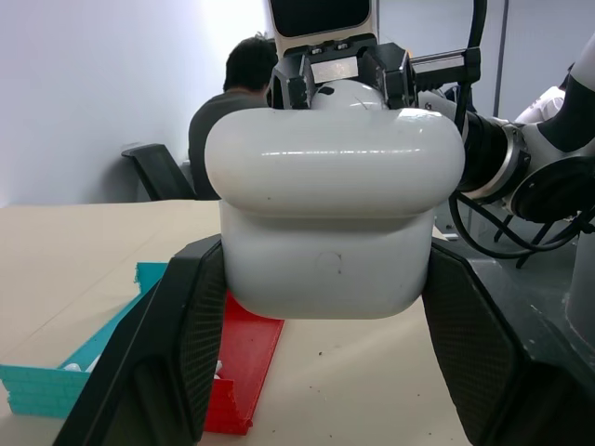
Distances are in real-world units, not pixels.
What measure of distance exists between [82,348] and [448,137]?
32.1 centimetres

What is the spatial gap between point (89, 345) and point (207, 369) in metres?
0.280

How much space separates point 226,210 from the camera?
85mm

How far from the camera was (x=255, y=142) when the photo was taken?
0.074 meters

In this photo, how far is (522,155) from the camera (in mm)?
272

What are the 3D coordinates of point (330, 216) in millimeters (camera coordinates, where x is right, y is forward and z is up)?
(7, 77, 2)

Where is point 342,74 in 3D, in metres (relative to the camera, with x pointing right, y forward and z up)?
(0.019, 0.149, 0.062)

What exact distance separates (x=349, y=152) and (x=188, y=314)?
43mm

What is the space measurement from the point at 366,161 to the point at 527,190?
0.265 meters

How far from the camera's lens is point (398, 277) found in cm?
8.2

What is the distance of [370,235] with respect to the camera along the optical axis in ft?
0.261

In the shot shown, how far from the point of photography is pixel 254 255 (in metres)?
0.083

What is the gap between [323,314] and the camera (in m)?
0.087

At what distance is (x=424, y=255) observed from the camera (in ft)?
0.276

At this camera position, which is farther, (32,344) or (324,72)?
(32,344)

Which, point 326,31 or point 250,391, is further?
point 250,391

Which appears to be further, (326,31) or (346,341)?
(346,341)
